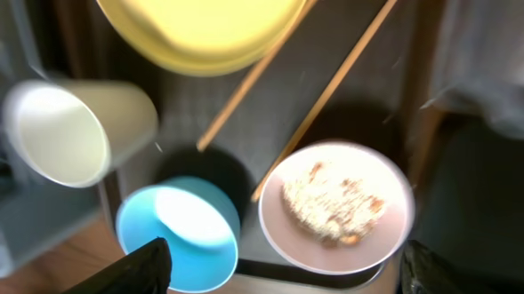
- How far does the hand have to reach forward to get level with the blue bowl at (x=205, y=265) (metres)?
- 0.163 metres or so.
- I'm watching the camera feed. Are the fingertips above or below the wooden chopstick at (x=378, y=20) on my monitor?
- In the photo, the fingertips are below the wooden chopstick at (x=378, y=20).
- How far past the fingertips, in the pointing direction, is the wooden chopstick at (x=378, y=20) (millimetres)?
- About 171 millimetres along the axis.
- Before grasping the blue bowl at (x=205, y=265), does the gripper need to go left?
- yes
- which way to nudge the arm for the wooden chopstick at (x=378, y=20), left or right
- The wooden chopstick at (x=378, y=20)? right.
